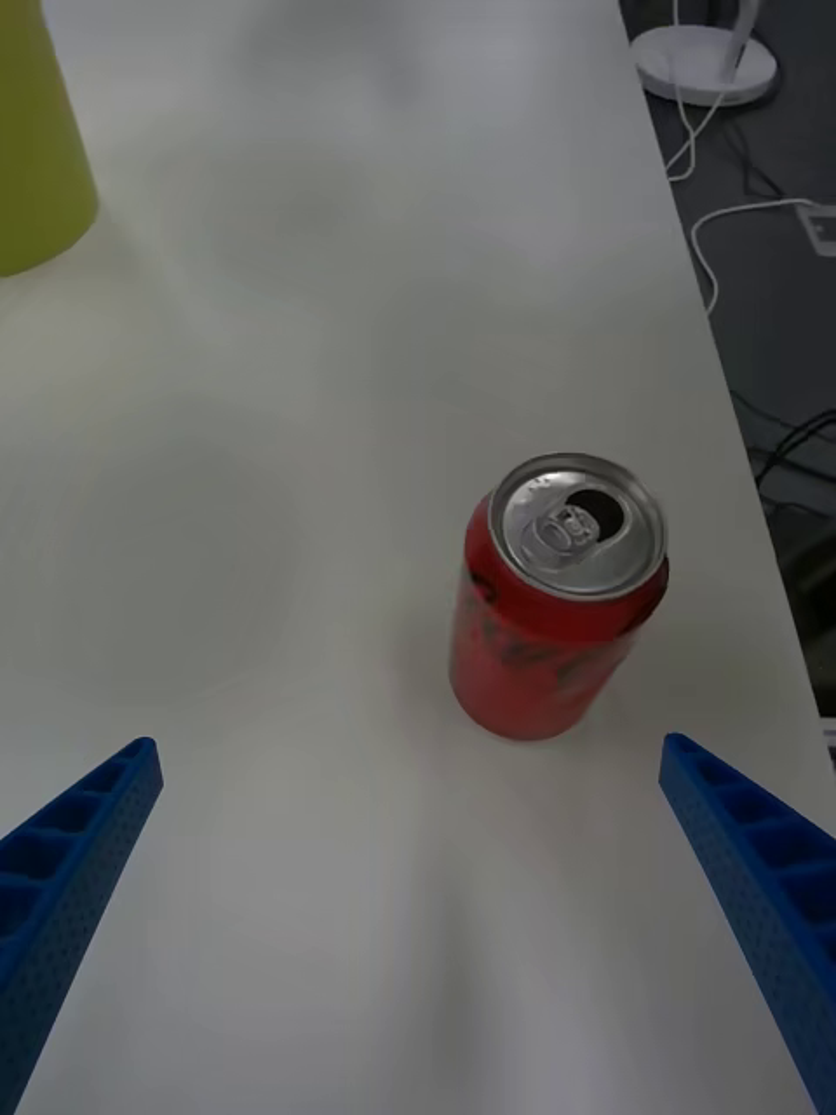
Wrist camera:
Input: distance camera the can located at (558, 575)
Report lengths in inches. Roughly is fine.
Output: 8 inches
Input: Determine whether the can located at (558, 575) is narrower than 5 inches.
Output: yes
